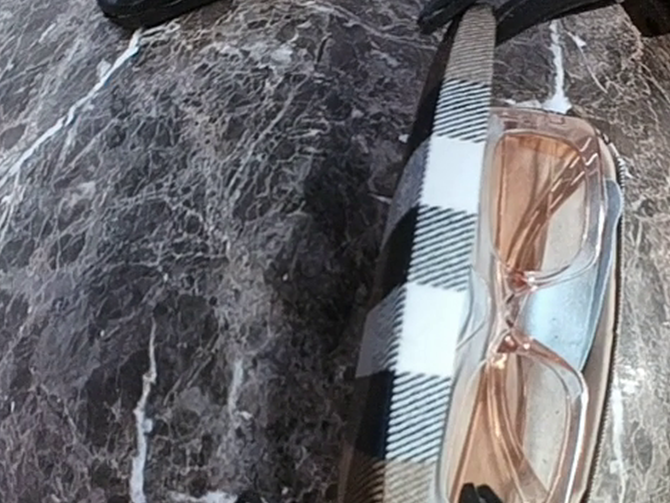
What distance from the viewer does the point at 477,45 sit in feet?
0.352

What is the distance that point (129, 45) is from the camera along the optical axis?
232 millimetres

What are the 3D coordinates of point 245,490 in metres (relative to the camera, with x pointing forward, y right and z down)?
(0.147, -0.030, 0.079)

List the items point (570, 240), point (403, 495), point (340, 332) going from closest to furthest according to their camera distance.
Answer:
point (403, 495) < point (570, 240) < point (340, 332)

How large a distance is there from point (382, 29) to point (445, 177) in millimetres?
164

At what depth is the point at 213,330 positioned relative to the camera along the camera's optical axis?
170mm

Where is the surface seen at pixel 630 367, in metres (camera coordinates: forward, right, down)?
(0.158, 0.111, 0.044)

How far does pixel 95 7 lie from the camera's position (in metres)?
0.249

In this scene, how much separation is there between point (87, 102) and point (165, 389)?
0.149 meters

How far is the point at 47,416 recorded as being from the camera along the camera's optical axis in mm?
157

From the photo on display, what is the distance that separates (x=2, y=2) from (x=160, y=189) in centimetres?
23.9

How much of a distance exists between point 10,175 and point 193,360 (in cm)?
13.7

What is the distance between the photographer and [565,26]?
23.0 centimetres

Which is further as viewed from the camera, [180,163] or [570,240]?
[180,163]

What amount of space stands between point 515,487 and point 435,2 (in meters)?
0.140

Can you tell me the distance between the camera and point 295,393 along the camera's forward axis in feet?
0.526

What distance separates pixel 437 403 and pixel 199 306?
113mm

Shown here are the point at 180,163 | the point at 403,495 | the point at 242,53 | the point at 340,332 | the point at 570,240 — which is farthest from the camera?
the point at 242,53

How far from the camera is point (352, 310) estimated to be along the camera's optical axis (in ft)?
0.563

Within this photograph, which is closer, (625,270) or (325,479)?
(325,479)

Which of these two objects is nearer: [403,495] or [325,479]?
[403,495]

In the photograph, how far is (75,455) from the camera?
0.152 meters

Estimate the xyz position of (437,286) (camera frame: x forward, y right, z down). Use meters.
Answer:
(0.089, 0.019, 0.006)
